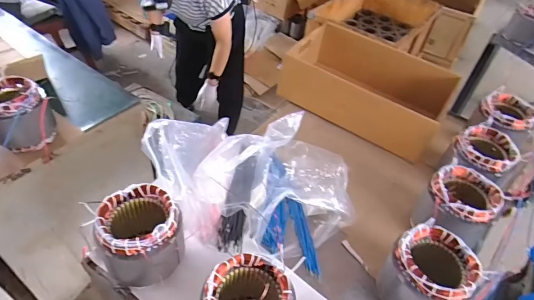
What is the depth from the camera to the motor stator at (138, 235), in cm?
68.9
